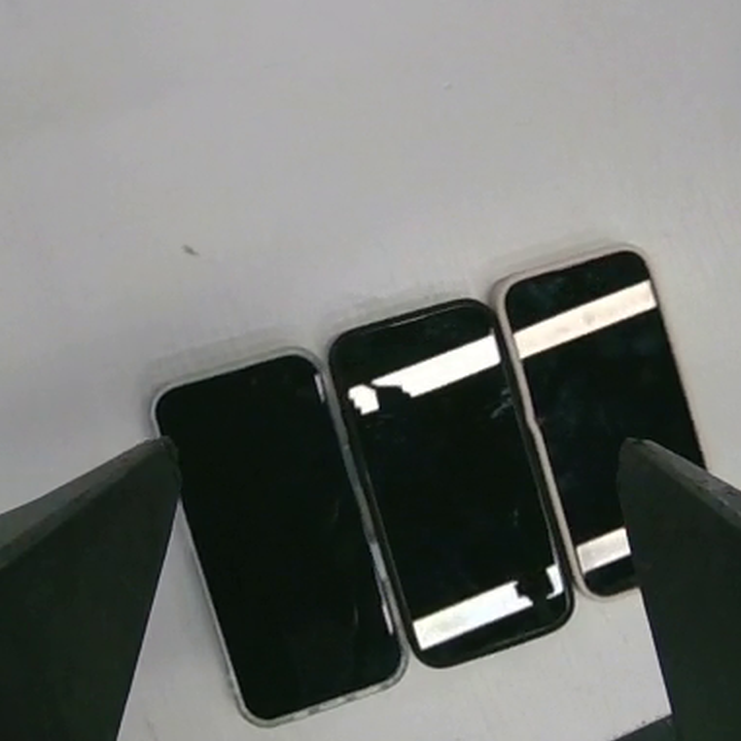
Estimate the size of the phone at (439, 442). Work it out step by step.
Actual size: about 14.9 cm
Edges: (404, 315), (498, 648)
Size in the image = sqrt((498 - 404)^2 + (648 - 315)^2) = 346 px
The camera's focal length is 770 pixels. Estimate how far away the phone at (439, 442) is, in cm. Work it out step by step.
Distance = focal length * actual size / size in the image = 770 * 14.9 / 346 = 33.2 cm
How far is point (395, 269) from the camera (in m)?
0.33
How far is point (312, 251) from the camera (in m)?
0.33
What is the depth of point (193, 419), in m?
0.31
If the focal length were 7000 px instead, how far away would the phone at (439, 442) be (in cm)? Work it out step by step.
Distance = focal length * actual size / size in the image = 7000 * 14.9 / 346 = 301.4 cm
